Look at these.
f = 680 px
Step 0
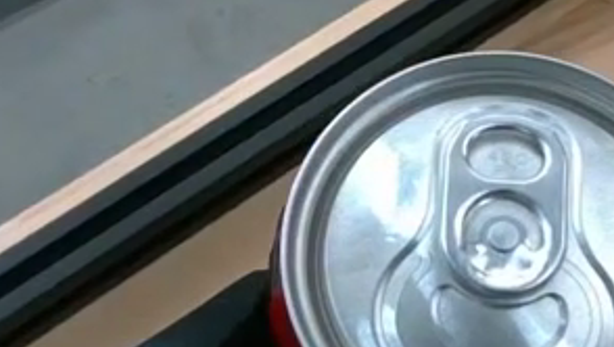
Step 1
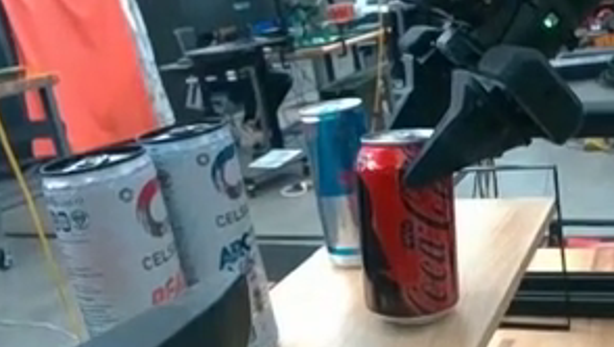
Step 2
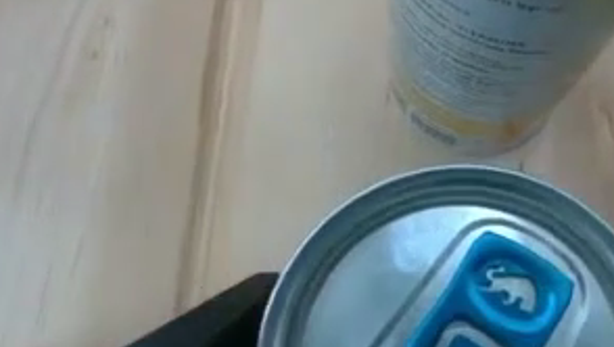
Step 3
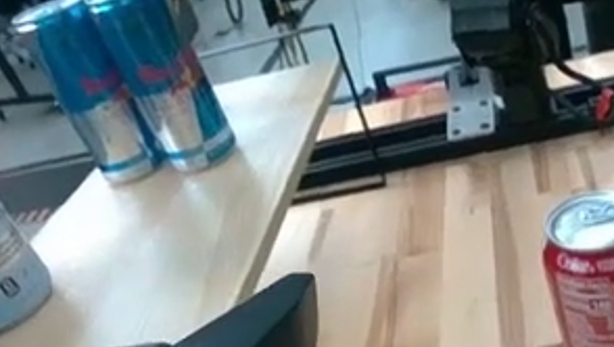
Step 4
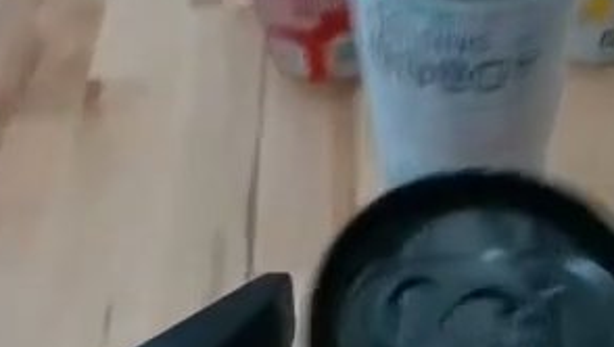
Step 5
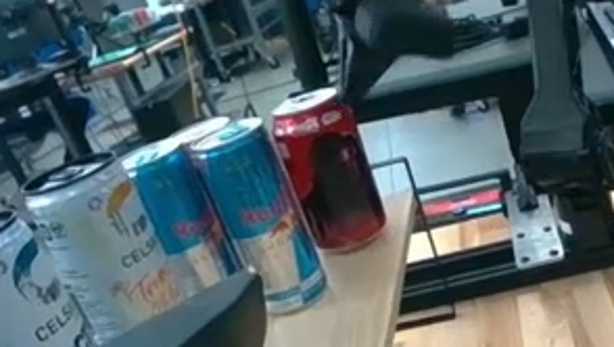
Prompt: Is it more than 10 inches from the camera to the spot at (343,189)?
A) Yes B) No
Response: A

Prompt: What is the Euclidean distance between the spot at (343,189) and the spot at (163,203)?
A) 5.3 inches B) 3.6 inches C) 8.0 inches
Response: A

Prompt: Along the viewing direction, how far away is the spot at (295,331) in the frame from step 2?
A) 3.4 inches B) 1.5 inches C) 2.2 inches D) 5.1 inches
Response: A

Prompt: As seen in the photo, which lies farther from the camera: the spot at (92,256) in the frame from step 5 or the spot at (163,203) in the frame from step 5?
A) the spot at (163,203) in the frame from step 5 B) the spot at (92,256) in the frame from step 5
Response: A

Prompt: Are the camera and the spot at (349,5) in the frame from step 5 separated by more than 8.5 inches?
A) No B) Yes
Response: B

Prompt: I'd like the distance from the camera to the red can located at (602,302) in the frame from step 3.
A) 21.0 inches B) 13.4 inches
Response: B

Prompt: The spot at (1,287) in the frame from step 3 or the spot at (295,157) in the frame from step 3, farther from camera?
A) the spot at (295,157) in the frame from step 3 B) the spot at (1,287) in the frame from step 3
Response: A

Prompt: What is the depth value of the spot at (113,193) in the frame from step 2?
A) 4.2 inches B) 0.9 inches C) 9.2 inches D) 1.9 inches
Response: C

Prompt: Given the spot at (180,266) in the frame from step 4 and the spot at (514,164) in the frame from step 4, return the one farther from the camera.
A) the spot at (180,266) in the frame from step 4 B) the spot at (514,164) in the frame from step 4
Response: A

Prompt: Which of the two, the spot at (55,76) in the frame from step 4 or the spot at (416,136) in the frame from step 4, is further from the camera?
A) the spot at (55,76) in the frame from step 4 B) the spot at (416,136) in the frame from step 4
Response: A

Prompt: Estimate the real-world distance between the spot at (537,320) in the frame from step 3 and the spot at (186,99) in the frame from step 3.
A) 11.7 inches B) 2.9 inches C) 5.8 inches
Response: A

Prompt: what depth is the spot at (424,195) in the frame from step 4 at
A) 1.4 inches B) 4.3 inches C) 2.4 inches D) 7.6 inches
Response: B

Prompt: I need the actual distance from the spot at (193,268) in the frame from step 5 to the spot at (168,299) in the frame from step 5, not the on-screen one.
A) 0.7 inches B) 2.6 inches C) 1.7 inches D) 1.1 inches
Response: B

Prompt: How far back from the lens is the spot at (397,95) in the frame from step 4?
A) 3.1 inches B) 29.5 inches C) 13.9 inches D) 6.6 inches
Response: D

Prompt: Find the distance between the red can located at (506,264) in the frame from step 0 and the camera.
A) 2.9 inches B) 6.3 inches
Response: A

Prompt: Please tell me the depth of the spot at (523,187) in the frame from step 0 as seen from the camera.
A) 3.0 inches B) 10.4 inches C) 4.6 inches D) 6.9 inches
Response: A

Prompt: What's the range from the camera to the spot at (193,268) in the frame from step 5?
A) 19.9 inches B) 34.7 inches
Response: A

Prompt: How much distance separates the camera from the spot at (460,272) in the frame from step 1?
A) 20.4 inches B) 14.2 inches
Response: A

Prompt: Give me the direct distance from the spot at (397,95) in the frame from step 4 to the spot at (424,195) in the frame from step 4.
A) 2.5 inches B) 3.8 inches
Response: A

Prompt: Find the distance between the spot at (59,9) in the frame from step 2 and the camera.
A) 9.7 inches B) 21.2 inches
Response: A

